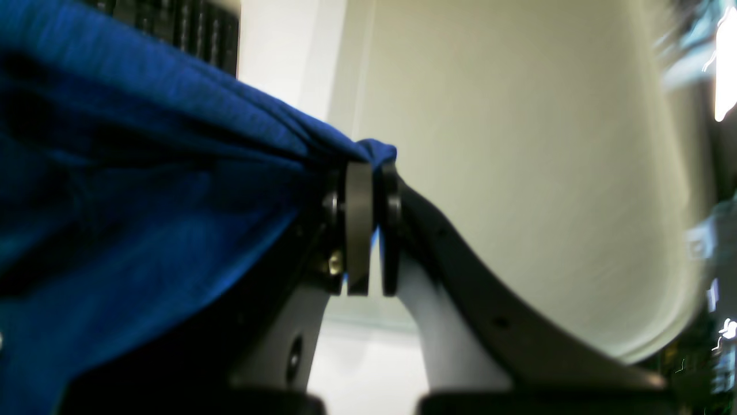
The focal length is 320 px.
the point at 618,220 depth (from camera) = 0.226 m
proximity winner the dark keyboard near 173,29 vs the point at 615,184 = The point at 615,184
camera range to the point at 598,256 = 0.228 m
camera proximity the point at 365,363 vs the point at 573,183 = The point at 573,183
camera-to-point at 342,352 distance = 0.553 m
camera depth of the point at 627,221 = 0.223 m
3D dist the point at 618,220 to the dark keyboard near 173,29 = 0.571 m
